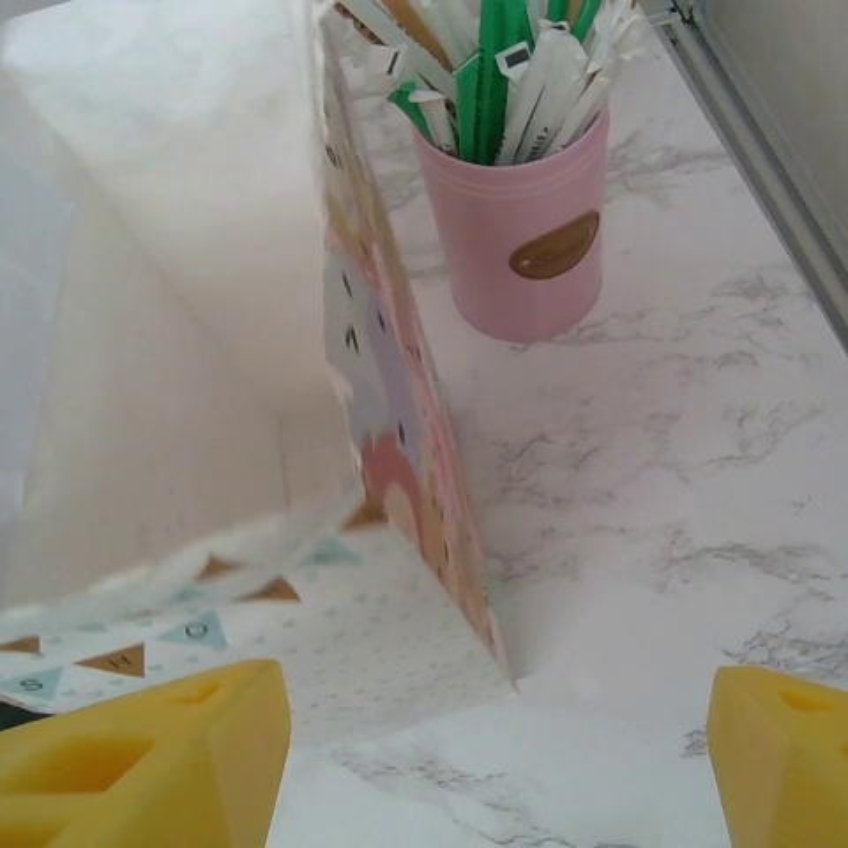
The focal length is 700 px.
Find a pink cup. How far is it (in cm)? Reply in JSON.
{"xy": [520, 225], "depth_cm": 36.5}
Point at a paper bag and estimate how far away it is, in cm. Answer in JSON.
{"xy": [174, 446], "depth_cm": 27.9}
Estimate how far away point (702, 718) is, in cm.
36.2
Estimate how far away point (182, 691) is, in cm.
8.1
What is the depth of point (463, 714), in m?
0.374
